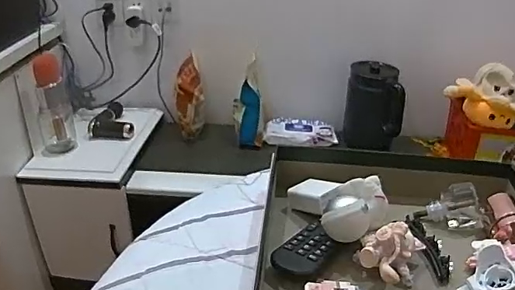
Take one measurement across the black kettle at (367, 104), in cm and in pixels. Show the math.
Physical size: about 15.6 cm
Edge pixels: (344, 102), (404, 109)
Size in pixels = sqrt((404 - 344)^2 + (109 - 102)^2) = 60 px
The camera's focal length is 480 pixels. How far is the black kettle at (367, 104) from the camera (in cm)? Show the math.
Distance from the camera = focal length * physical size / size in pixels = 480 * 15.6 / 60 = 124.8 cm
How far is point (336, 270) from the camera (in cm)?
43.6
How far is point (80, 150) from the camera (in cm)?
118.1
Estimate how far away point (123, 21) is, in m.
1.234
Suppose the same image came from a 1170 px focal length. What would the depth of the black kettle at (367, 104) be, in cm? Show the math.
Distance from the camera = focal length * physical size / size in pixels = 1170 * 15.6 / 60 = 304.2 cm
